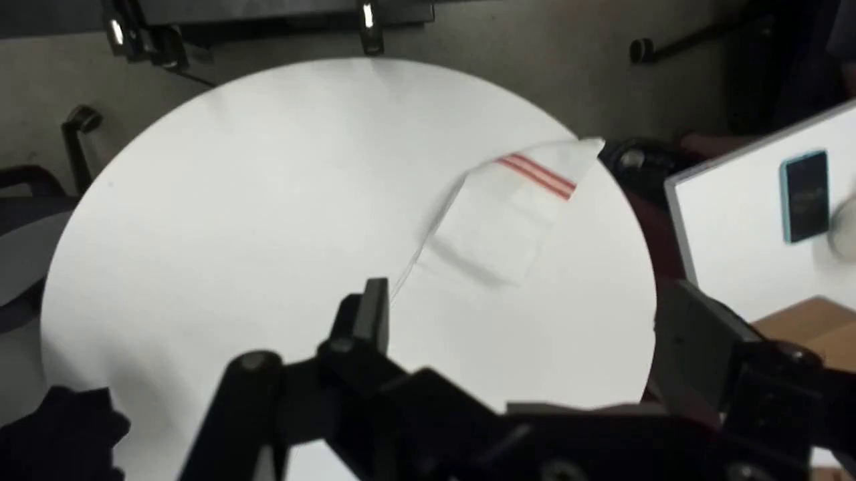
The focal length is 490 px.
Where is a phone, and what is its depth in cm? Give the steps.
Location: (804, 195)
Edges: (803, 154), (806, 239)
Span in the image = sqrt((806 - 803)**2 + (239 - 154)**2) = 85 px
Physical span ~ 13.4 cm
Distance = focal length * physical span / span in the image = 490 * 13.4 / 85 = 77.2 cm
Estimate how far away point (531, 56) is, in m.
1.337
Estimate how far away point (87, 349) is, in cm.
66.3
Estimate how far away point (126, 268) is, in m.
0.637
